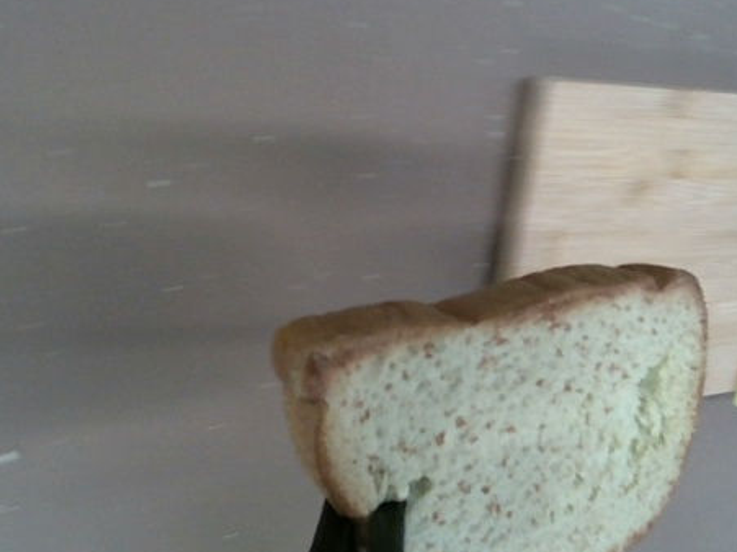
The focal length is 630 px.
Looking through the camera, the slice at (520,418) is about 161 millimetres away.
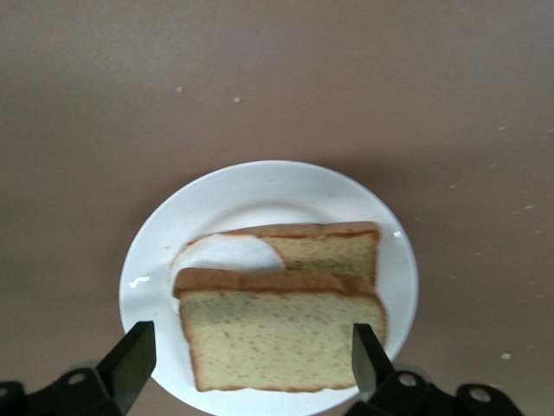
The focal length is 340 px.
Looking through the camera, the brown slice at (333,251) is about 241 millimetres away.
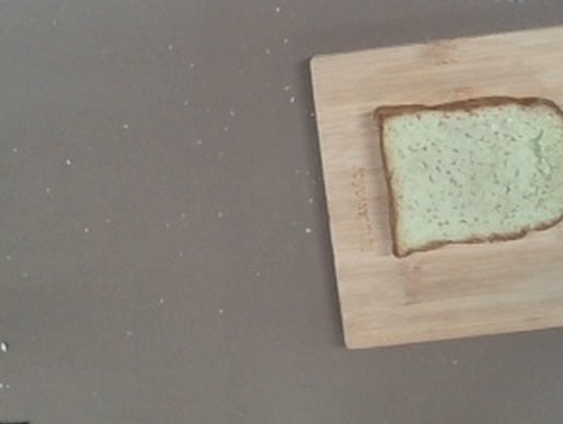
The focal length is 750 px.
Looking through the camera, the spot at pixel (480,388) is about 636 millimetres away.
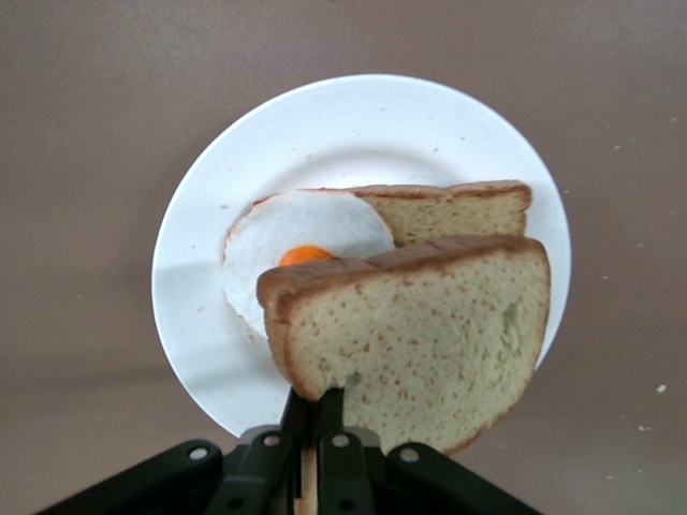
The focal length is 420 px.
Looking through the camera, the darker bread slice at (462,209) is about 208 millimetres away.
